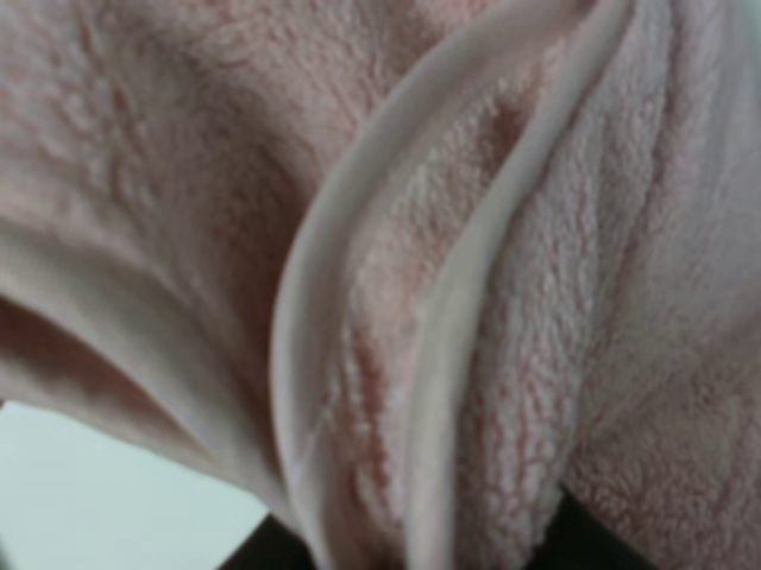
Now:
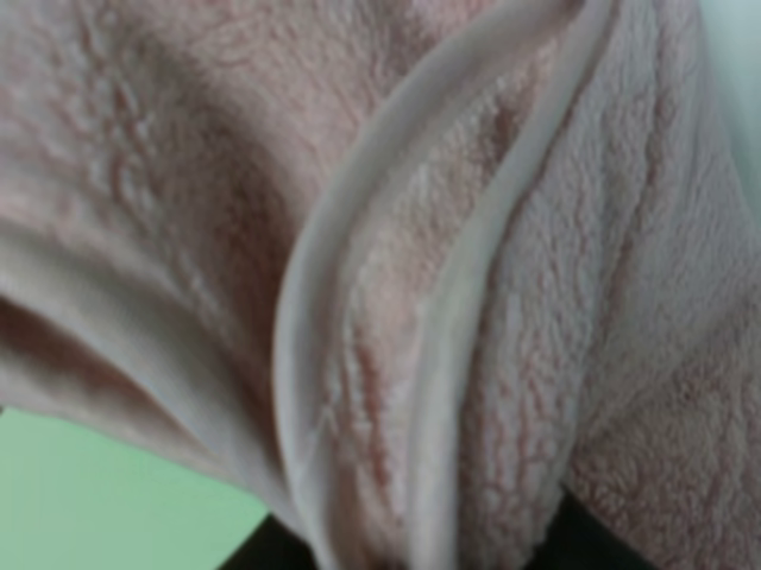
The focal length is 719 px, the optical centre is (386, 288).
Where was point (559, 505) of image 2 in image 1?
on the gripper
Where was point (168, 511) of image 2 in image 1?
out of view
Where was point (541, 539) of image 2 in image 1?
on the gripper
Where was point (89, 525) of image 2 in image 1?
out of view
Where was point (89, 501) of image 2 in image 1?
out of view
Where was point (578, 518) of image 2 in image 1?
on the gripper
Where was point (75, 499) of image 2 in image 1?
out of view
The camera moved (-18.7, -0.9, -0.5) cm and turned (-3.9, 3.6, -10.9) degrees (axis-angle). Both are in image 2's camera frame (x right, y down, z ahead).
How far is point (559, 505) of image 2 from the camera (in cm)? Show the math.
Same point in image 1: it moves with the camera, so can't triangulate
Estimated depth ~ 9.0 cm
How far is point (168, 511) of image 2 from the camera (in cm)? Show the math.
Same point in image 1: out of view, so can't triangulate
Estimated depth ~ 25.8 cm
